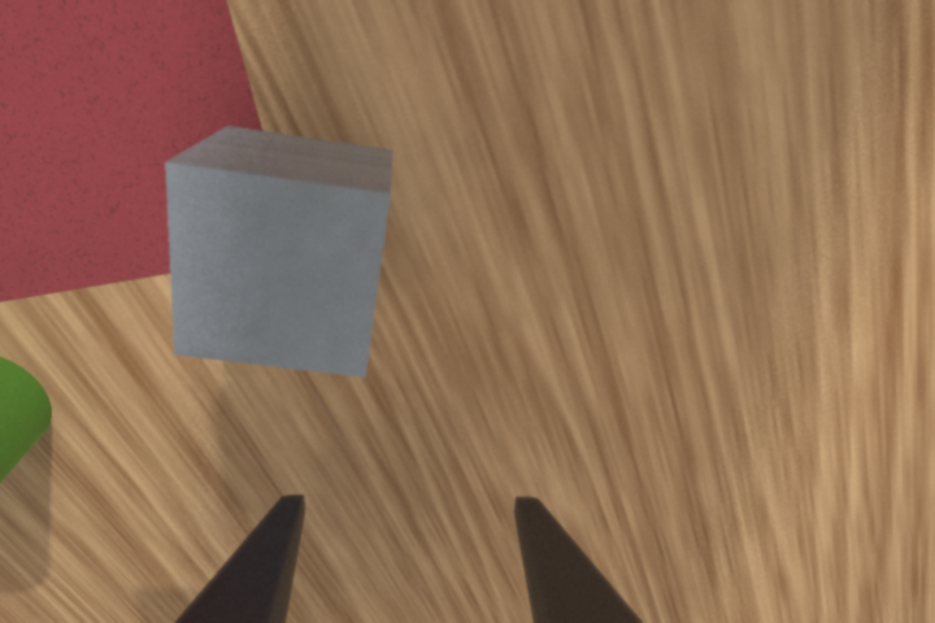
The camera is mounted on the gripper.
Prompt: In the image from the wrist camera, what shift lines the gripper up on the point at (300,597)?
A. 3.6 cm left; 10.4 cm up
B. 3.6 cm left; 10.4 cm down
C. 3.6 cm right; 10.4 cm up
D. 3.6 cm right; 10.4 cm down
Response: B

Prompt: Where is the point at (904,574) relative to my fingertips, in my own frame?
A. 16.4 cm right; 9.1 cm down; 6.1 cm forward
B. 16.4 cm right; 9.1 cm up; 6.1 cm forward
C. 16.4 cm left; 9.1 cm up; 6.1 cm forward
D. 16.4 cm left; 9.1 cm down; 6.1 cm forward
Response: A

Prompt: How would you describe where the block near (277,249) is, relative to the fingers, on all three gripper axes?
A. 2.3 cm left; 3.6 cm down; 2.1 cm forward
B. 2.3 cm right; 3.6 cm up; 2.1 cm forward
C. 2.3 cm left; 3.6 cm up; 2.1 cm forward
D. 2.3 cm right; 3.6 cm down; 2.1 cm forward
Response: C

Prompt: On which side, left or right, of the fingers is the point at (43,565)?
A. right
B. left
Response: B

Prompt: Would the point at (43,565) remain out ahead of the end effector after it moves 3 cm forward?
A. Yes
B. No
Response: A

Prompt: How far should I advance the hand so its fingertips are level with the point at (300,597)?
A. 5.8 cm
B. 10.0 cm
Response: A

